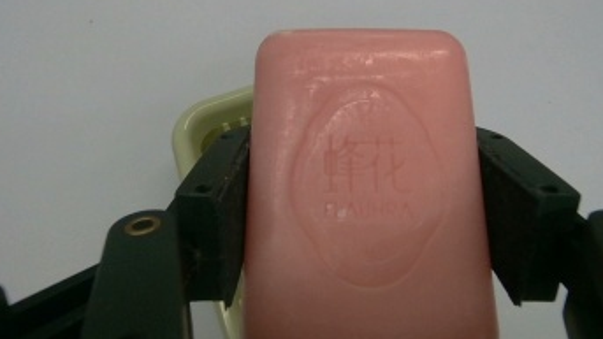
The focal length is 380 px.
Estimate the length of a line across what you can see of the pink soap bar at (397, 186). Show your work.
Physical size ≈ 4.6 cm
Endpoints: (250, 186), (480, 186)
Size in the image = 480 − 250 = 230 px
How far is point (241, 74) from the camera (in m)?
0.229
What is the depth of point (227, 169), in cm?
7.2
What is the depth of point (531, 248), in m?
0.066
